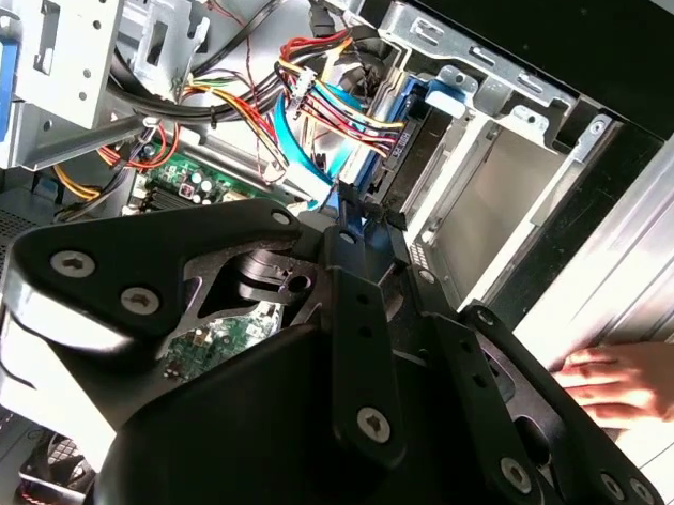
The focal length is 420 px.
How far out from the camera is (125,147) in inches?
11.97

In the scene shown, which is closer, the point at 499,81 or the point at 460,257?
the point at 499,81

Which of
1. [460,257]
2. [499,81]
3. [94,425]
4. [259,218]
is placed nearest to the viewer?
[94,425]

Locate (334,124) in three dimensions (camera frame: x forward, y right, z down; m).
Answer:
(0.181, -0.001, -0.055)

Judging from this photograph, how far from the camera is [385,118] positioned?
0.196 metres

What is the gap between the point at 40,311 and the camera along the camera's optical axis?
0.064 meters

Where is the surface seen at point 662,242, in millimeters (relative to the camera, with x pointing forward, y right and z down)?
(366, 285, -9)

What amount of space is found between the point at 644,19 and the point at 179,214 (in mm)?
171

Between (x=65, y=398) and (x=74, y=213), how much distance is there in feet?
1.097

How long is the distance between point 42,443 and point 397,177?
0.345 meters

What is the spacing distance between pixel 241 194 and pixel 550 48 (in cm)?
25.2

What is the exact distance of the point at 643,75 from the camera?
155mm

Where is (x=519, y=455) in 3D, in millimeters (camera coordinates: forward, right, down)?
(72, 31, 35)

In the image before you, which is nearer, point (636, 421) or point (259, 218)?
point (259, 218)

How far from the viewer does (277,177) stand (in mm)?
345

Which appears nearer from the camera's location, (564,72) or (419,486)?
(419,486)

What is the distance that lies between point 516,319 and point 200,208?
0.163 m

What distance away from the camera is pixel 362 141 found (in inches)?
7.35

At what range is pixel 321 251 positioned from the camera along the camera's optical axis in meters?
0.114

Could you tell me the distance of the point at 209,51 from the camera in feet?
1.038

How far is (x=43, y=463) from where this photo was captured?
0.315 metres

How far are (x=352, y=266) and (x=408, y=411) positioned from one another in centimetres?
4.0

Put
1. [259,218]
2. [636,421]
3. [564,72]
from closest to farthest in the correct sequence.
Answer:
[259,218], [564,72], [636,421]
